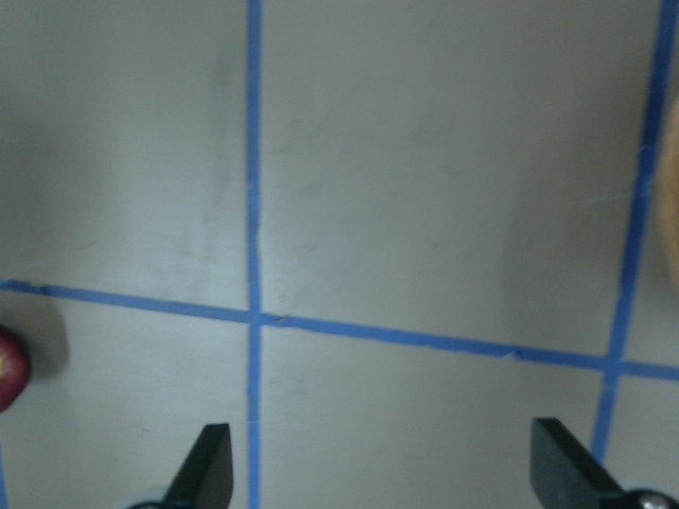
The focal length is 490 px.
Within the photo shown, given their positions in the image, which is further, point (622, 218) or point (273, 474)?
point (273, 474)

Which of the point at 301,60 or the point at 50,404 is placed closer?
the point at 301,60

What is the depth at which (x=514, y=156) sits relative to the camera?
29.2cm

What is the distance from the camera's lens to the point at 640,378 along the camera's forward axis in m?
0.304

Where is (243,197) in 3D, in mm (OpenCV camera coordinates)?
(-67, -39, 335)

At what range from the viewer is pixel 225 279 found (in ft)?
1.155

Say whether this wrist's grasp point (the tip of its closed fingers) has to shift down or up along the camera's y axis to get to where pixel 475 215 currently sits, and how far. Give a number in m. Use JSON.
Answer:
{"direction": "up", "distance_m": 0.082}

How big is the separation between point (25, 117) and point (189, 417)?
0.839 feet

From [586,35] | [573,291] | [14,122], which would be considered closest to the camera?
[586,35]

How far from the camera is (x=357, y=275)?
33.0 centimetres

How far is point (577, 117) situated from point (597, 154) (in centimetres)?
2.4

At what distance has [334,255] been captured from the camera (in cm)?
33.0

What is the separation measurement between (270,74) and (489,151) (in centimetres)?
14.5

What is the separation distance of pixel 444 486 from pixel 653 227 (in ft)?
0.722

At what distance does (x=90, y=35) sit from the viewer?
1.097 feet

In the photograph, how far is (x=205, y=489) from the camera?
11.8 cm

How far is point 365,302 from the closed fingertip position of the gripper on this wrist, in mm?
174

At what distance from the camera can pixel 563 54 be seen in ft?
0.903

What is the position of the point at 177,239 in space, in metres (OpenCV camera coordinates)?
(-0.117, -0.011, 0.353)

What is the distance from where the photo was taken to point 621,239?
0.949 feet

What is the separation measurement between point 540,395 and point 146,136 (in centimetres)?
31.6

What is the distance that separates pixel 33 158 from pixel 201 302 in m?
0.166

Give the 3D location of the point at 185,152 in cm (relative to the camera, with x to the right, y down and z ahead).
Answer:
(-10.7, -7.0, 33.8)

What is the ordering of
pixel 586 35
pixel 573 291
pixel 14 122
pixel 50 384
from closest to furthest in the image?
pixel 586 35
pixel 573 291
pixel 14 122
pixel 50 384

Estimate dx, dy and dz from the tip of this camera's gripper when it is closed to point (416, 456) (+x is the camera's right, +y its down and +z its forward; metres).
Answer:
(0.041, 0.086, 0.190)

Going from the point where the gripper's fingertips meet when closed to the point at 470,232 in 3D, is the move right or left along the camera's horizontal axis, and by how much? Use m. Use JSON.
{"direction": "right", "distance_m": 0.068}

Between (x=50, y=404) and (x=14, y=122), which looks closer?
(x=14, y=122)
